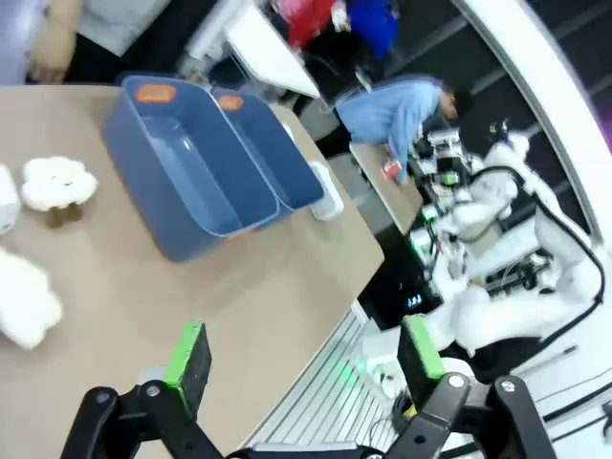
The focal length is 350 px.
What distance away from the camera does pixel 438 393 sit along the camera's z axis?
89 millimetres

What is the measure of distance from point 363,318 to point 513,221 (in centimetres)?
422.2

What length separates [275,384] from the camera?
0.487 m

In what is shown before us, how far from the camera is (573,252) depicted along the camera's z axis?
650 millimetres

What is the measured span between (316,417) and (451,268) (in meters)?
1.993

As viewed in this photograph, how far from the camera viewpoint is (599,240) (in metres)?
3.396

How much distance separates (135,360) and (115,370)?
29 mm

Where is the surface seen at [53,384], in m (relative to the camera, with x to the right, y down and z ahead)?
(-0.245, 0.146, 0.250)

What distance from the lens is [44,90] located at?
1.249ft

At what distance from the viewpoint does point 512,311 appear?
69.4cm

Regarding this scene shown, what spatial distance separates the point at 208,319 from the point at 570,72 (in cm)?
481.3

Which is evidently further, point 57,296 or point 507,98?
point 507,98

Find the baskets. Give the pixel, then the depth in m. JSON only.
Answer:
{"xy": [144, 163], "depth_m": 0.408}

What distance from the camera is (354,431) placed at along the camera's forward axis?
0.779m

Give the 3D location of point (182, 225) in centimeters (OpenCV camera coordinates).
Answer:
(-15.2, -1.2, 40.8)

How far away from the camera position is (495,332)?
70.5 centimetres

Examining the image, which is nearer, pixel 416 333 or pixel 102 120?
pixel 416 333

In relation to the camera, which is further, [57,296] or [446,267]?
[446,267]
